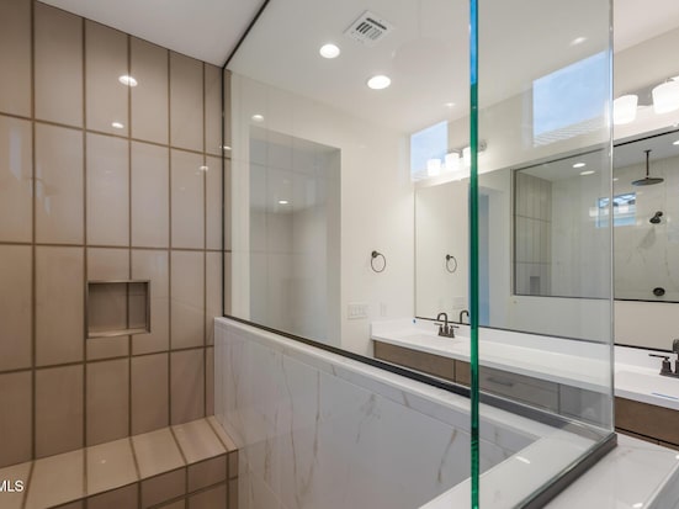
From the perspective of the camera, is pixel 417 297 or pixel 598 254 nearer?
pixel 598 254

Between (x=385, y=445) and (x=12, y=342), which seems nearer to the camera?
(x=385, y=445)

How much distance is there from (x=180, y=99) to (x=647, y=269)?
8.36 ft

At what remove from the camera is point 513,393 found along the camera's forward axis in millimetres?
610

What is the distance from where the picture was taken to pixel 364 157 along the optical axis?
2.10 meters

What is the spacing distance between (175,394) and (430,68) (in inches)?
85.6

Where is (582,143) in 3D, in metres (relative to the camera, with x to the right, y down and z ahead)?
(0.56, -0.26, 0.79)

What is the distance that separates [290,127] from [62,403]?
1790mm

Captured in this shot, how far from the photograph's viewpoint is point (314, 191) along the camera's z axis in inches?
76.3

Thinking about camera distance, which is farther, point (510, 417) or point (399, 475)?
point (399, 475)

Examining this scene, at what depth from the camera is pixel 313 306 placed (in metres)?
1.77

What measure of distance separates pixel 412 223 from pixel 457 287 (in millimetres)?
559

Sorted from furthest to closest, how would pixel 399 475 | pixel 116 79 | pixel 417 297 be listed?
pixel 417 297, pixel 116 79, pixel 399 475

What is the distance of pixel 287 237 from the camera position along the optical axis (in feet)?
6.24

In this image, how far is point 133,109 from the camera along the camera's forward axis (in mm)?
1746

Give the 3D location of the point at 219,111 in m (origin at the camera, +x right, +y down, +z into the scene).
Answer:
(-0.75, -0.90, 2.07)

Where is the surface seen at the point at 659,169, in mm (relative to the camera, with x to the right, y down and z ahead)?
(1464, -389, 1557)

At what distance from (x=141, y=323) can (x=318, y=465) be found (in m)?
1.28

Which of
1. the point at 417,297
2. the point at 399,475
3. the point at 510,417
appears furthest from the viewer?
the point at 417,297

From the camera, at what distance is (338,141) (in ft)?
6.58

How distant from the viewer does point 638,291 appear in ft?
5.22

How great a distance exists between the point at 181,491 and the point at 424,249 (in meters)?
1.87

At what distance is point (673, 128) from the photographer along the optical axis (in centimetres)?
153
